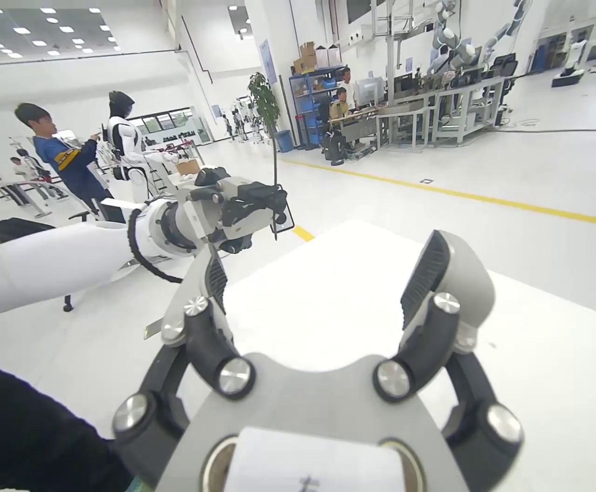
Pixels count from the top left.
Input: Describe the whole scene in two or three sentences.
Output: The view looks out past an open gripper over a plain white surface, with a white robot arm and a dark mechanical hand on the left holding something thin with green leaves at the top. Beyond it is a large, bright workshop with a pale floor and a yellow line across it. People, a black-and-white humanoid robot, shelves and workbenches with equipment can be seen in the background.
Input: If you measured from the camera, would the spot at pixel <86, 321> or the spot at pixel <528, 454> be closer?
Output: The spot at pixel <528, 454> sits closer.
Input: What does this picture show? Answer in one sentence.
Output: A two-jawed gripper is held open over a white surface in a bright workshop, with another robotic arm, some people and workbenches in view.
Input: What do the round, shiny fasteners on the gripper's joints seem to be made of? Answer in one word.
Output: Metal
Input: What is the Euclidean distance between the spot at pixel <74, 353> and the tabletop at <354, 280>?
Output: Somewhere around 7 ft.
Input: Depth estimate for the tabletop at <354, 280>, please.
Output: Around 2 ft.
